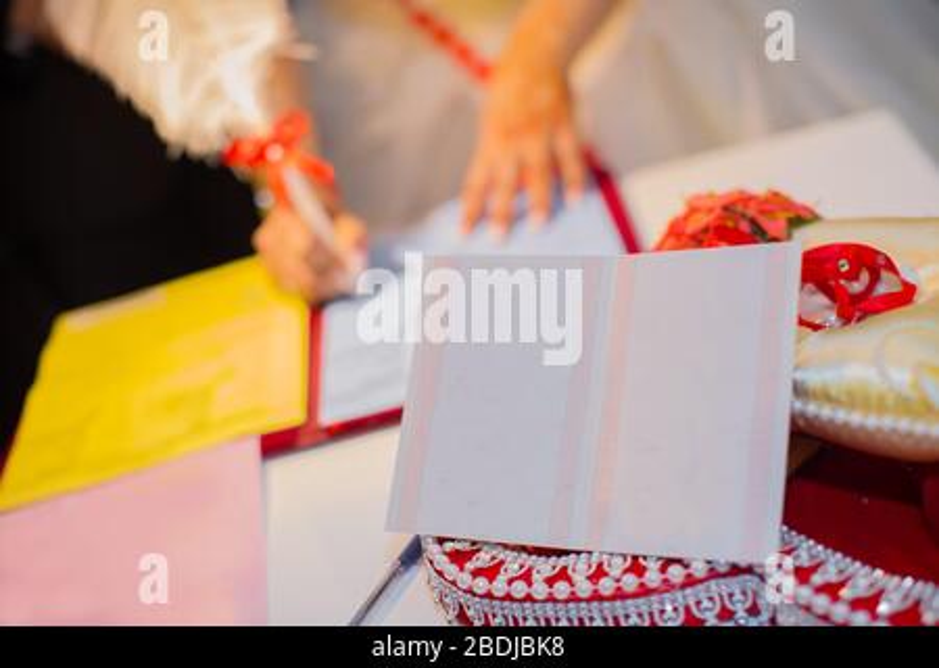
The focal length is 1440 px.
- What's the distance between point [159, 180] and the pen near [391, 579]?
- 52.6 cm
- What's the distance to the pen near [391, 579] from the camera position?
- 85.2 cm
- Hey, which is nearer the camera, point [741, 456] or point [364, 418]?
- Point [741, 456]
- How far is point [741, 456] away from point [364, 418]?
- 30.4 cm
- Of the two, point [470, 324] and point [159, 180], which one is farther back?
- Point [159, 180]
